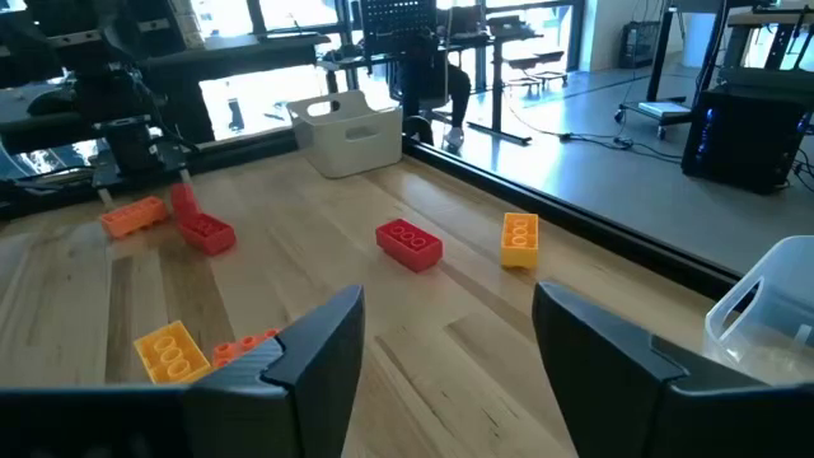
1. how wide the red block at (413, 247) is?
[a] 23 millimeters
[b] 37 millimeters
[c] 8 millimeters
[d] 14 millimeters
[b] 37 millimeters
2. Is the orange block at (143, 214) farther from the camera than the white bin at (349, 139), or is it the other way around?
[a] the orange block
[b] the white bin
[b] the white bin
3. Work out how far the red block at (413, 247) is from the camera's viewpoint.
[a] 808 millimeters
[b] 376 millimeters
[b] 376 millimeters
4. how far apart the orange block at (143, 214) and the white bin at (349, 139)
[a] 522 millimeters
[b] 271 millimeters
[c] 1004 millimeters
[b] 271 millimeters
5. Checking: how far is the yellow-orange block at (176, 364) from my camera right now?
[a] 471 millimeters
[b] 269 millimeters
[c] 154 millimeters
[b] 269 millimeters
